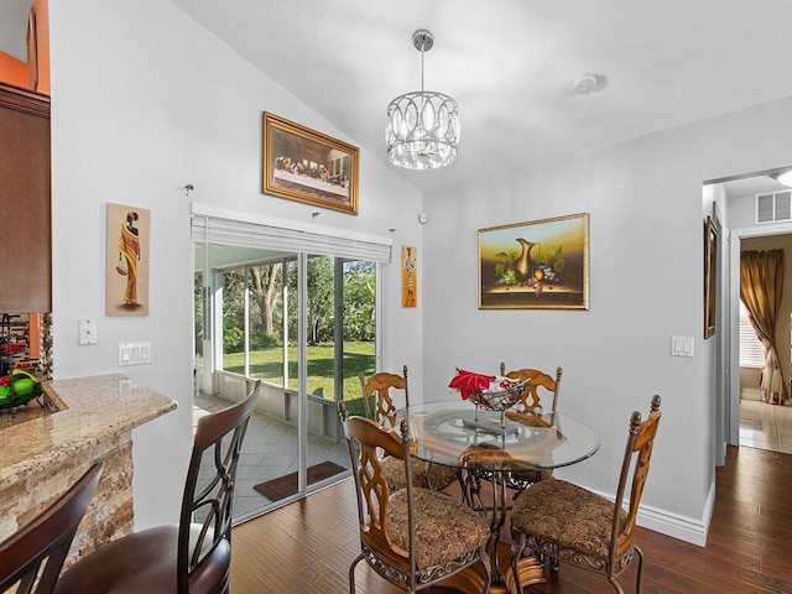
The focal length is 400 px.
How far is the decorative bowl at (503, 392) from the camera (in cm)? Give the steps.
Edge pixels: (485, 409), (528, 379)
Actual size ≈ 26.8 cm
Size in pixels = √((528 − 485)² + (409 − 379)²) = 52 px
Distance from the camera = focal length × actual size / size in pixels = 400 × 26.8 / 52 = 206.2 cm
